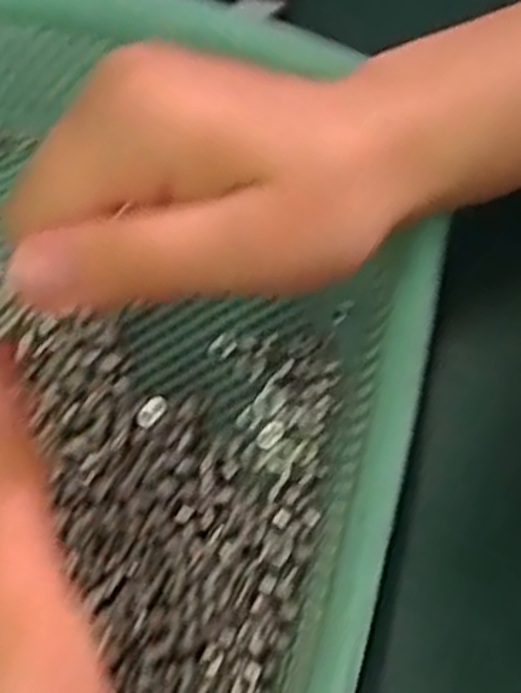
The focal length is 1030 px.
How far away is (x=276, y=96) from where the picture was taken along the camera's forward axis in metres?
0.265

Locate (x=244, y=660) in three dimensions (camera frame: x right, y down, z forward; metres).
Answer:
(-0.005, 0.100, 0.339)

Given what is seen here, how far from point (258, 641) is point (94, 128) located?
0.185m

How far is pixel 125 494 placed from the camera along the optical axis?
35.1cm

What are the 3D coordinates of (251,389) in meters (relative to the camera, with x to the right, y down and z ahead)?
(-0.003, 0.014, 0.358)

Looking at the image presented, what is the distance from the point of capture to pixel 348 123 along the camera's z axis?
253 millimetres

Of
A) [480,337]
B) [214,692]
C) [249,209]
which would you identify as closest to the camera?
[249,209]

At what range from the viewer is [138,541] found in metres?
0.350

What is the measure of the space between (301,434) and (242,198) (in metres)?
0.139

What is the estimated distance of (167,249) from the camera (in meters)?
0.228

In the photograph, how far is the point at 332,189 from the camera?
24.1 centimetres

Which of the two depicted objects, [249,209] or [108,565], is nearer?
[249,209]

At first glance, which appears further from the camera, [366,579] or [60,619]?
[366,579]

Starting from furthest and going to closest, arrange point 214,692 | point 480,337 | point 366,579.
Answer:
point 480,337
point 214,692
point 366,579

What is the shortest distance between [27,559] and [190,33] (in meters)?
0.170

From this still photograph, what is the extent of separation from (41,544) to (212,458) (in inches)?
4.98

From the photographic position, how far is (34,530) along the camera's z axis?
23.3 centimetres

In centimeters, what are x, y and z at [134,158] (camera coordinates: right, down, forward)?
(-2.8, -4.2, 22.8)

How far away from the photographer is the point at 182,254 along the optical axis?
0.753 feet

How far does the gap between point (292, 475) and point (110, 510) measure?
6.1cm

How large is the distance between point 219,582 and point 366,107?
0.169m

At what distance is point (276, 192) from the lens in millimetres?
231

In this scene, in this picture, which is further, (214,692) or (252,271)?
(214,692)
